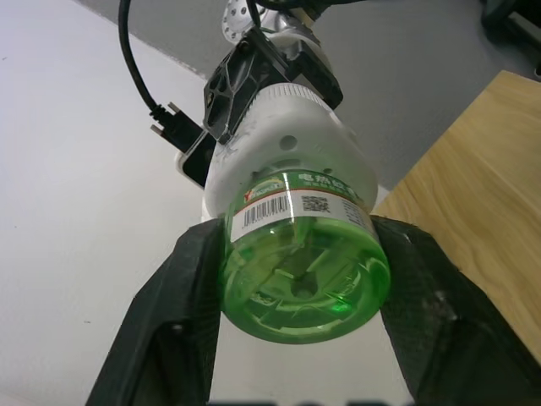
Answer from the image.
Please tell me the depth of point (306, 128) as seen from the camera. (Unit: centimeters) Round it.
~10 cm
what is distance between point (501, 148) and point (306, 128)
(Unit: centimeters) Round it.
~39 cm
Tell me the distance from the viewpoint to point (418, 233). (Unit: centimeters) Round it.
~8 cm
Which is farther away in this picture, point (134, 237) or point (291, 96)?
Point (134, 237)
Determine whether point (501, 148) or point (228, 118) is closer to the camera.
Point (228, 118)
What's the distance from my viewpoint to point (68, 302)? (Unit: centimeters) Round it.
~24 cm
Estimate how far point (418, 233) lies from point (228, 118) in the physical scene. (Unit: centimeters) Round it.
~7 cm
